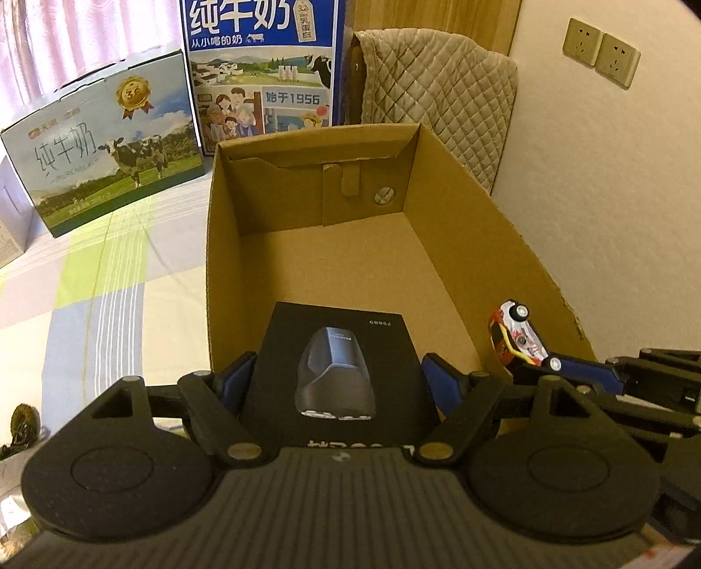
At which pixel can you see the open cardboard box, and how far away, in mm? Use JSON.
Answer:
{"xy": [332, 262], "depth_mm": 353}

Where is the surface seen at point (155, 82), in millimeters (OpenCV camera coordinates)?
(-229, -241, 300)

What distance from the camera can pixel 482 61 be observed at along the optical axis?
19.72 inches

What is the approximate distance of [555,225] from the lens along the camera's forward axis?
24.52 inches

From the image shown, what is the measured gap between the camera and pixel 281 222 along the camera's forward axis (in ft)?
1.203

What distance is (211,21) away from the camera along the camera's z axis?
29.8cm

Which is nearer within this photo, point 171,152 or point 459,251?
point 459,251

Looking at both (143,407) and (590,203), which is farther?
(590,203)

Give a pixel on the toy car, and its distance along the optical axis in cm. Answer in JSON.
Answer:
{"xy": [518, 337], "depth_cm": 16.4}

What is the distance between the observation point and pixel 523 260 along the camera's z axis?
0.689ft

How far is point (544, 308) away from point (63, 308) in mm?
488

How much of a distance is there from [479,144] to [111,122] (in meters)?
0.702

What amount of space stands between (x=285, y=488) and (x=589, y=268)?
752mm

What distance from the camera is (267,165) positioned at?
302 mm

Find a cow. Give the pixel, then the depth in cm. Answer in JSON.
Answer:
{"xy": [135, 155], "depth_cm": 35.6}

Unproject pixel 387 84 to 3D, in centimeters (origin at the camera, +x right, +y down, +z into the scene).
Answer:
(7.8, -33.2, 48.4)

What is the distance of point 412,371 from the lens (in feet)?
0.436

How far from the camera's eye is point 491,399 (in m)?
0.080

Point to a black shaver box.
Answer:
(337,372)

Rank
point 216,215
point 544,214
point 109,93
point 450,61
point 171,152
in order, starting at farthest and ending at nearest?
point 544,214
point 450,61
point 171,152
point 109,93
point 216,215

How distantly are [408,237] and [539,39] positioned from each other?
58.1 centimetres
